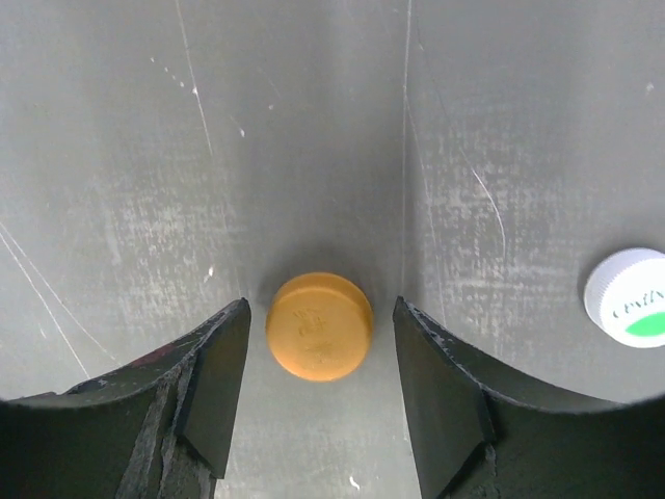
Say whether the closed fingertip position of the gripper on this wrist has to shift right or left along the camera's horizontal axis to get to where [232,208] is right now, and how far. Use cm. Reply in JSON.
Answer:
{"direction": "left", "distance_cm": 3.3}

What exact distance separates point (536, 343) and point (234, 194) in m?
0.126

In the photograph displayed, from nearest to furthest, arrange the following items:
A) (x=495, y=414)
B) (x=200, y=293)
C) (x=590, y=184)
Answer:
(x=495, y=414), (x=590, y=184), (x=200, y=293)

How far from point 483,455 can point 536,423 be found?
0.067 feet

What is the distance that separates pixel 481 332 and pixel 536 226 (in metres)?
0.044

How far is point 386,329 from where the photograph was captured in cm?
15.7

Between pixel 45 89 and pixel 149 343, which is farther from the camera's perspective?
pixel 149 343

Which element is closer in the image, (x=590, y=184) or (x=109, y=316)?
(x=590, y=184)

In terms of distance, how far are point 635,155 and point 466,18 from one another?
0.233 ft

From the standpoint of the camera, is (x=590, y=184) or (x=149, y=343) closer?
(x=590, y=184)

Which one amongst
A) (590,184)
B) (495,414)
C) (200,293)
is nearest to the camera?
(495,414)

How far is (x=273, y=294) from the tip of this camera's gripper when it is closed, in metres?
0.021

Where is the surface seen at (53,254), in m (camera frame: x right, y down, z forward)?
(-0.111, 0.000, 0.161)

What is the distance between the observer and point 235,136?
14.1cm

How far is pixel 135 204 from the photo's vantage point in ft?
0.497

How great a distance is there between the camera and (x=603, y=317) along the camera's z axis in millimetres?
138

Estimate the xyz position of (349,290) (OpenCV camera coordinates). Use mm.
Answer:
(6, 14, 147)

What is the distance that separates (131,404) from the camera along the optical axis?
61mm

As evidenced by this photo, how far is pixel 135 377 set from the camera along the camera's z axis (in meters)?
0.079

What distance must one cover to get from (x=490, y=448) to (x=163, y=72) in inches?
5.66

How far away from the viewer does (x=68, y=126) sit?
0.145 m

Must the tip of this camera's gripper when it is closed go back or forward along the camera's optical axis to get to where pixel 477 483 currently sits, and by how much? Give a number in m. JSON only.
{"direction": "back", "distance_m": 0.079}

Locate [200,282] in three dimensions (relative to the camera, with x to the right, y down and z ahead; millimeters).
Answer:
(-52, 11, 158)

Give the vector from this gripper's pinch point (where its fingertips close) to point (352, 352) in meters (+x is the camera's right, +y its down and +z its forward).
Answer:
(0.011, 0.017, 0.001)

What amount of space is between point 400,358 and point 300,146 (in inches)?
3.18

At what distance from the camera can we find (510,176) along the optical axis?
0.137 m

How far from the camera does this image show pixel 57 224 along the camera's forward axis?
157 mm
